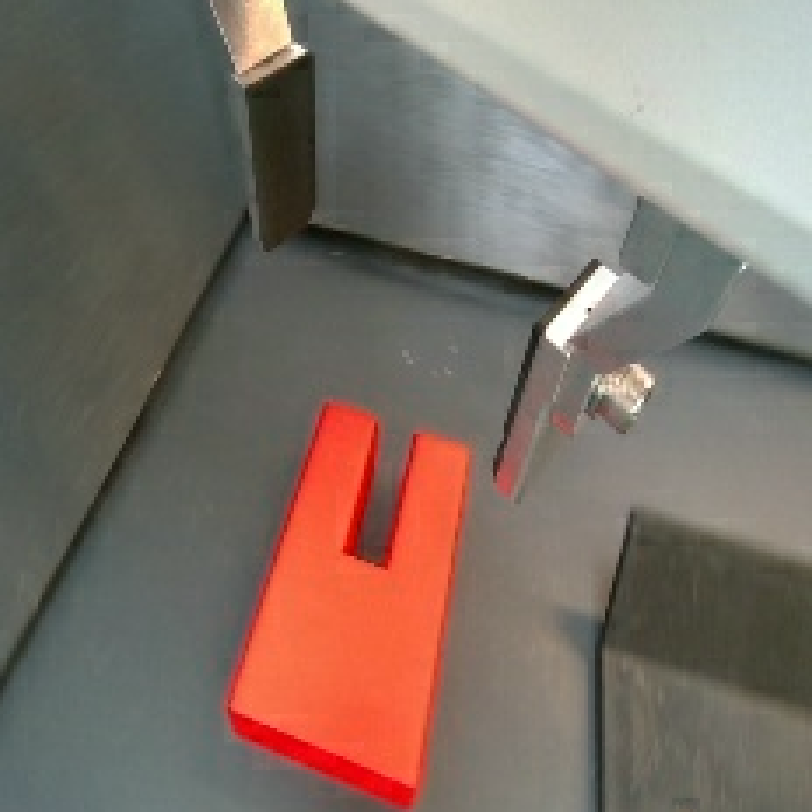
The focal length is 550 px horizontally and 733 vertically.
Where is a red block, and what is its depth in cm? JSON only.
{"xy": [337, 673], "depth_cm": 17.8}
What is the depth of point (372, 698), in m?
0.17
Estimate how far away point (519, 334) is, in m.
0.29
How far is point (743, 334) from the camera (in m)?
0.28
